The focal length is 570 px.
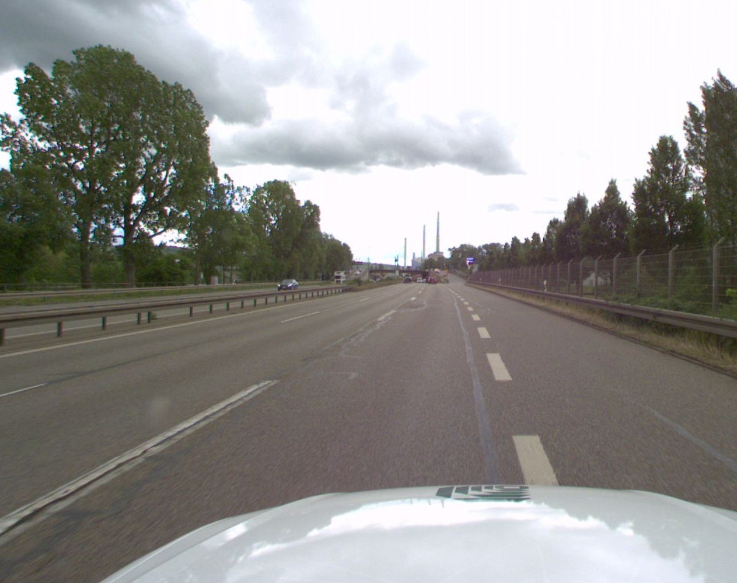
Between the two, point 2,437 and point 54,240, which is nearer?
point 2,437

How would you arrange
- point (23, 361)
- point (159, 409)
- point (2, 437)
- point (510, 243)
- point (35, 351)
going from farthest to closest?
1. point (510, 243)
2. point (35, 351)
3. point (23, 361)
4. point (159, 409)
5. point (2, 437)

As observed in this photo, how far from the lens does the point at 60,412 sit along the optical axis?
24.1ft

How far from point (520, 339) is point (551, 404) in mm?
7134

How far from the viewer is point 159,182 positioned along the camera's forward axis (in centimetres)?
6608

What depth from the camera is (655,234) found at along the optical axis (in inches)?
784

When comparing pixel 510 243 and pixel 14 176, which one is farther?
pixel 510 243

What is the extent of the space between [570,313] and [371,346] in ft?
33.5

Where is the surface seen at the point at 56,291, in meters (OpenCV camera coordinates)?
(-21.99, -0.10, 46.53)

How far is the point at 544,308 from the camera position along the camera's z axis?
2466 centimetres

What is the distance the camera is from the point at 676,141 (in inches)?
812

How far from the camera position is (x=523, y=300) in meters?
32.5

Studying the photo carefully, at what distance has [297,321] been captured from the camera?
70.3 ft

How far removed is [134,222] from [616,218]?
52406mm

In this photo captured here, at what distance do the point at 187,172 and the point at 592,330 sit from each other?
59269 millimetres

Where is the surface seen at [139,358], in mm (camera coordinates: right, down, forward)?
(-4218, 1258, 12013)

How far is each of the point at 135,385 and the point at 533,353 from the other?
6.79 metres

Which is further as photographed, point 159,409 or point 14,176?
point 14,176

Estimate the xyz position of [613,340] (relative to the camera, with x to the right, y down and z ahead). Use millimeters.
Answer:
(5779, 1161, 12458)

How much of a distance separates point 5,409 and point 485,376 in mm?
6032

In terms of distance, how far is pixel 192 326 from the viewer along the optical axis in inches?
804

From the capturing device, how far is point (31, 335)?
18.3 m

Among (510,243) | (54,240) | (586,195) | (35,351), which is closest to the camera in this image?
(35,351)
